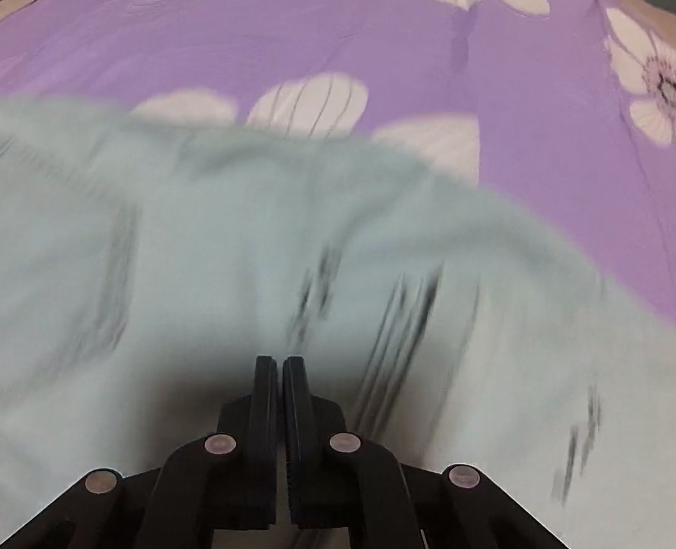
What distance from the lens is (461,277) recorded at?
0.13 meters

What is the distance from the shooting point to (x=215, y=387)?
104 mm

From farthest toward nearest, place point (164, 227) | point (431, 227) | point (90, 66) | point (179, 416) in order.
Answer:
point (90, 66)
point (431, 227)
point (164, 227)
point (179, 416)

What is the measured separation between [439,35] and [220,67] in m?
0.18

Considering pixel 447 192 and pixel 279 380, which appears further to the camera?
pixel 447 192

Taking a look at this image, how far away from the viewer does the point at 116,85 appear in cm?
18.8

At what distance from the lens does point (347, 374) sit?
115mm

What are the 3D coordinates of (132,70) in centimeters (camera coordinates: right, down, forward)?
(-12.5, -13.2, 19.7)

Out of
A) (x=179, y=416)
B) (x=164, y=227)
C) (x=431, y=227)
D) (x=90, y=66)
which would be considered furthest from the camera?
(x=90, y=66)

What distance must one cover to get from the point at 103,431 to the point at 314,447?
0.06 m

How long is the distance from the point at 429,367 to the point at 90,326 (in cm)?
10.5

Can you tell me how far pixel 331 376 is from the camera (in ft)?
0.38

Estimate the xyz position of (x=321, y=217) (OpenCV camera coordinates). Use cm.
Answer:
(-0.6, -2.0, 13.8)

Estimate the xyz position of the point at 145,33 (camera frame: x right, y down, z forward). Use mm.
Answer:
(-138, -185, 226)

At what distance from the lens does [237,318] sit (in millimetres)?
115

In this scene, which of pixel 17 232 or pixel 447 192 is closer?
pixel 17 232

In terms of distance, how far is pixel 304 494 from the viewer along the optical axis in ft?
0.22

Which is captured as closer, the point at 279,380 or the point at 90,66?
the point at 279,380

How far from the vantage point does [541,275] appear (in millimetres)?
138

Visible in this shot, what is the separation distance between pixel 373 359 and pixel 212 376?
49 millimetres

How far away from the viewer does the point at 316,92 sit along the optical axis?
19.8 cm

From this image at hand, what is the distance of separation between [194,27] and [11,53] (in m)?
0.18

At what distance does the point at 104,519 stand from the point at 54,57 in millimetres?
315
